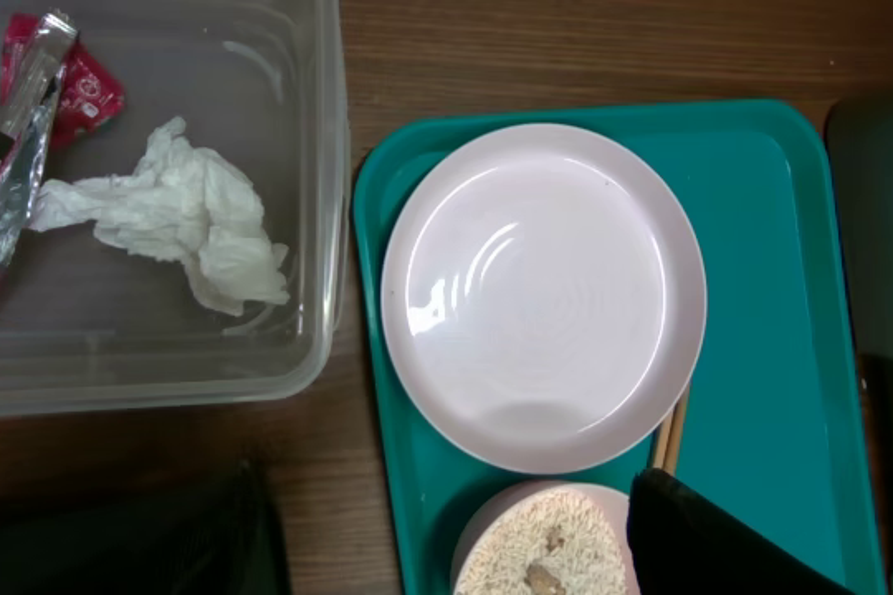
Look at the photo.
Is the gripper's right side, from the camera's view, the side facing the white tissue? Return JSON. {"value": "no"}
From the camera's perspective, if the gripper moves sideways to knock the white tissue aside, is the gripper side farthest from the white tissue its left or right? Return JSON. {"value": "right"}
